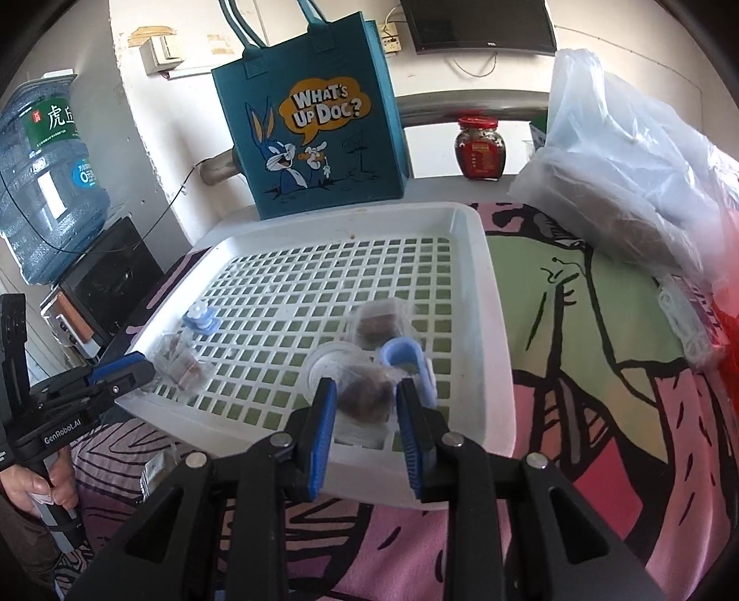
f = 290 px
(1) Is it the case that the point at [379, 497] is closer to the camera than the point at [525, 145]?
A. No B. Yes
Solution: B
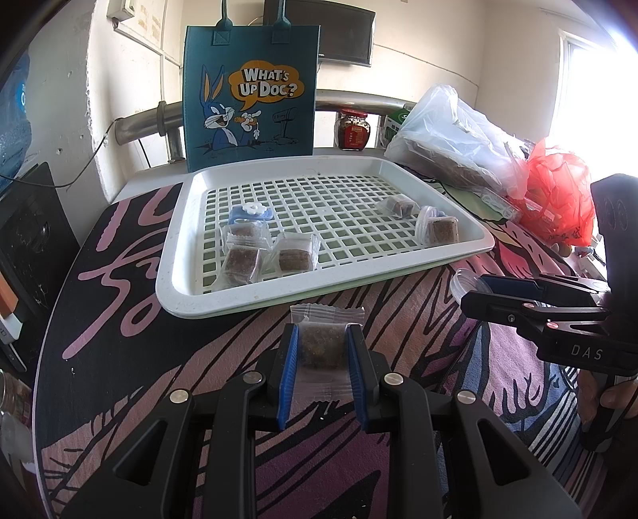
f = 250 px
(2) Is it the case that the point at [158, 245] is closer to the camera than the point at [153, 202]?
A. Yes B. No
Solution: A
